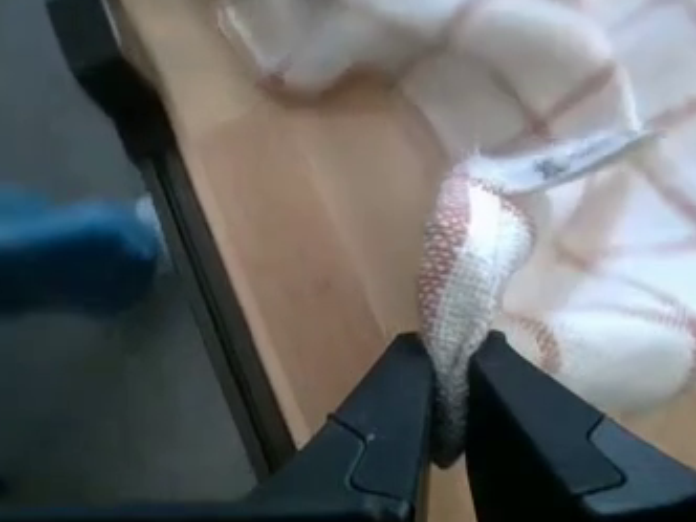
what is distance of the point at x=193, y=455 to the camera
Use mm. 1070 mm.
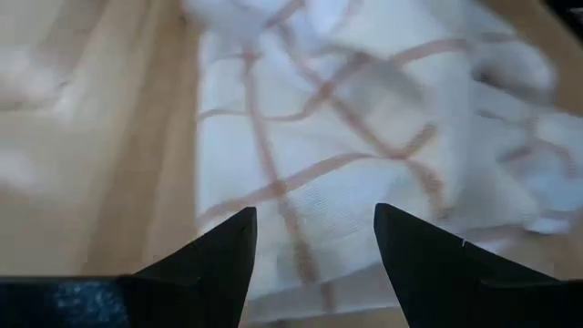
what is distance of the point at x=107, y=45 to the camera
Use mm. 249 mm.
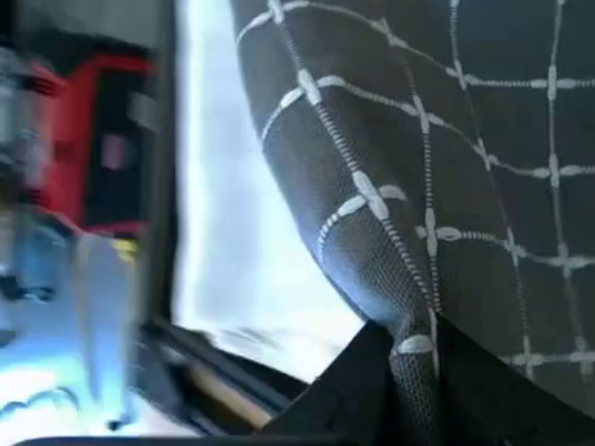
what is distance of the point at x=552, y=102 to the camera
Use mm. 208 mm.
